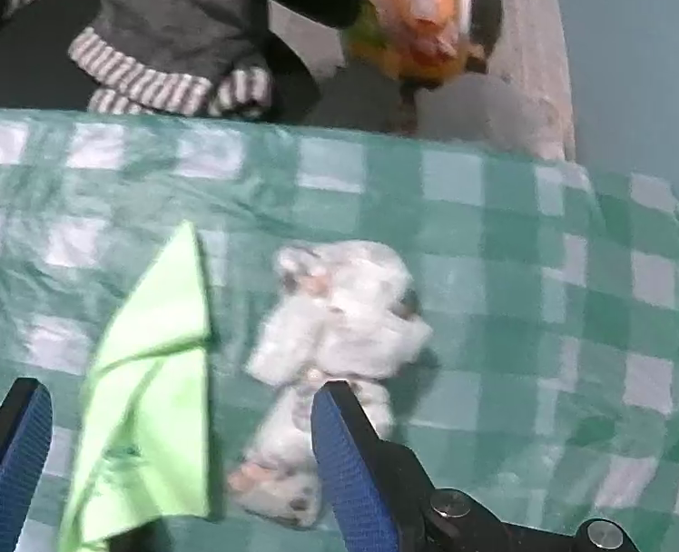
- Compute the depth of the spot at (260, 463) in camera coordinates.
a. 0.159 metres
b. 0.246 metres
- b
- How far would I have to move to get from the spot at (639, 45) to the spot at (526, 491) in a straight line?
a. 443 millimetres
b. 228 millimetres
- a
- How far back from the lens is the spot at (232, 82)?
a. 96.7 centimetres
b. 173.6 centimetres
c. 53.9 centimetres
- c
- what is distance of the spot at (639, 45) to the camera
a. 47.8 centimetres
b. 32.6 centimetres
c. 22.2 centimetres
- a
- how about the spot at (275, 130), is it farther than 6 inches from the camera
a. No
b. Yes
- b
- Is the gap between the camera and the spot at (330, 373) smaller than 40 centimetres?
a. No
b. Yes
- b
